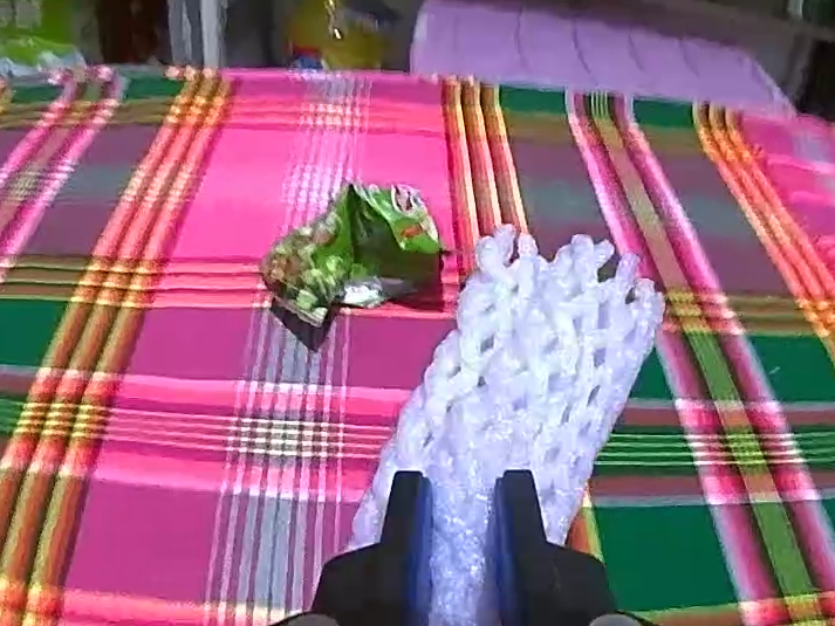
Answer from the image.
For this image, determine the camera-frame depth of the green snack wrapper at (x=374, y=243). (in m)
0.225 m
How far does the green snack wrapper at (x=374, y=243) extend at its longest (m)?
0.059 m
